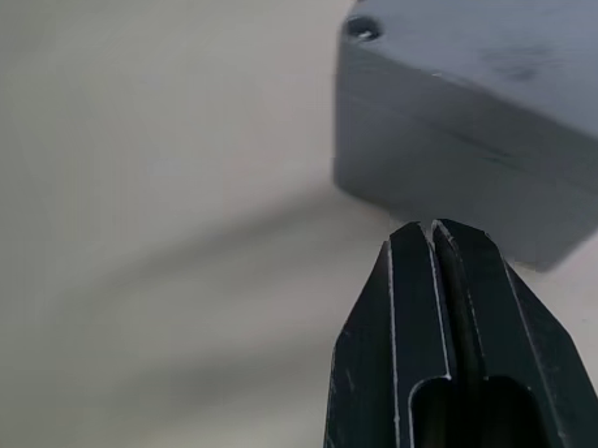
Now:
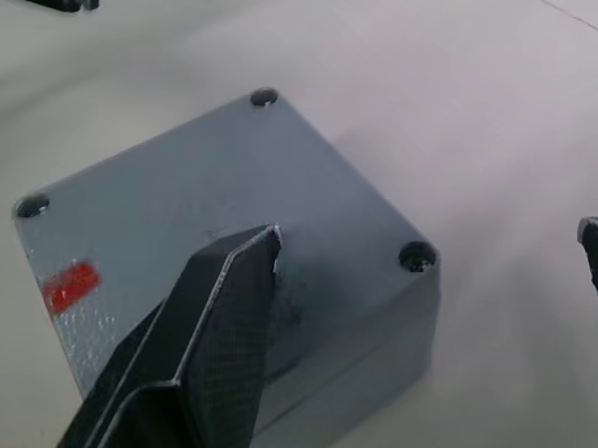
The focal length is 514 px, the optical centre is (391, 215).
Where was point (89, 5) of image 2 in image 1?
out of view
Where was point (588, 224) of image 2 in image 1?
on the gripper
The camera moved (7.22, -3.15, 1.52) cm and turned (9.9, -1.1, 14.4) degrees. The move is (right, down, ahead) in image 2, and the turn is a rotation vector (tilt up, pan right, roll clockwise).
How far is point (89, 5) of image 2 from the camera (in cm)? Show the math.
In image 1: out of view, so can't triangulate
Depth by eye ≈ 12.0 cm
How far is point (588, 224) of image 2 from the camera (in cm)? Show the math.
In image 1: it moves with the camera, so can't triangulate
Depth by eye ≈ 10.7 cm
